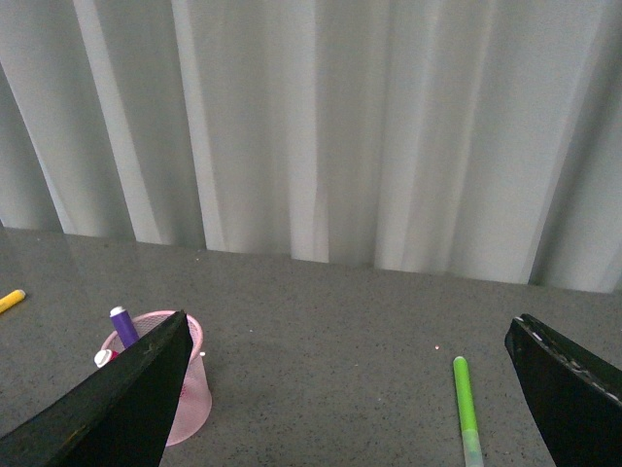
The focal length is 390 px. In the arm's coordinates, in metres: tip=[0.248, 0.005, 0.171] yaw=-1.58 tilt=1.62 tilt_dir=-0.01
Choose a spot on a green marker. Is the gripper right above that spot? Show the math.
Green marker: at (466, 408)
Going straight down, the gripper lands: below the picture
Gap right in the picture ≈ 0.142 m
Gap up in the picture ≈ 0.190 m
Picture right, in the arm's axes = (cos(yaw), sin(yaw)) = (cos(-1.58), sin(-1.58)) = (-0.009, -1.000)
Picture up, in the arm's axes = (-sin(yaw), cos(yaw)) = (1.000, -0.009)
Move = gap right × picture right + gap up × picture up = 0.142 × (-0.009, -1.000) + 0.190 × (1.000, -0.009) = (0.189, -0.144) m
New position = tip + move = (0.248, 0.005) + (0.189, -0.144) = (0.437, -0.139) m
Length of the move = √(0.189² + (-0.144)²) = 0.238 m
Lined up (within 0.02 m)? 0.238 ≥ 0.02, so no
